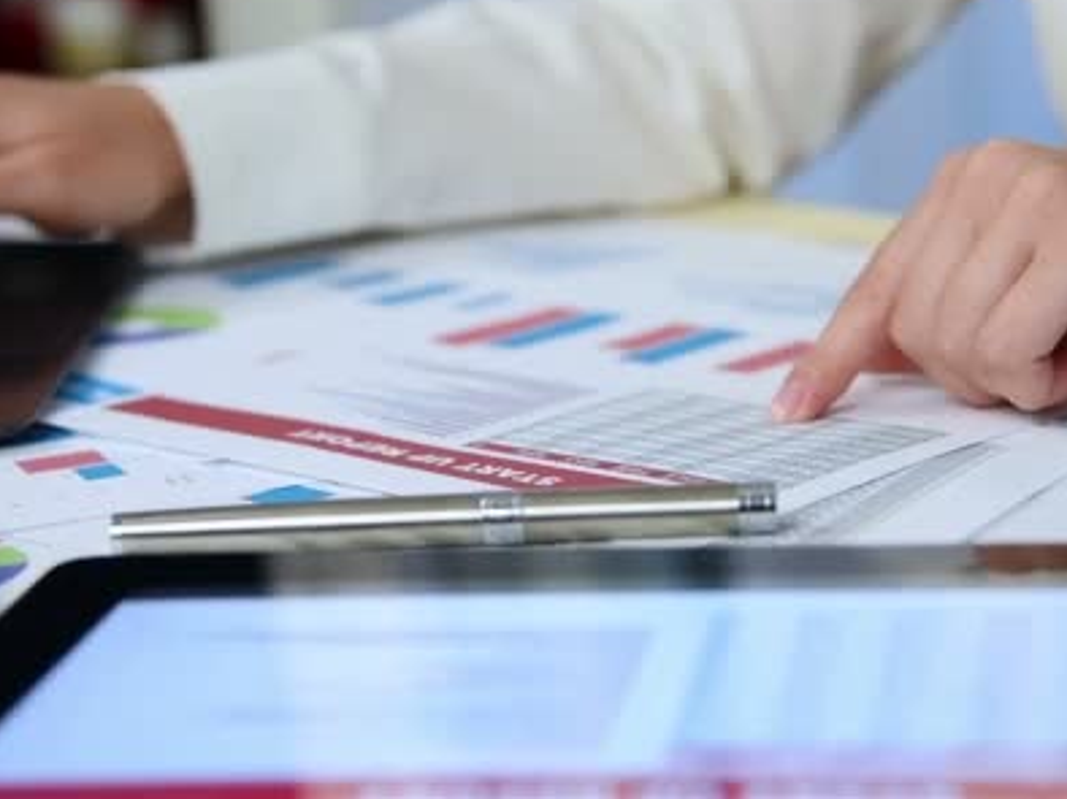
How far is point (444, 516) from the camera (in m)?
1.005
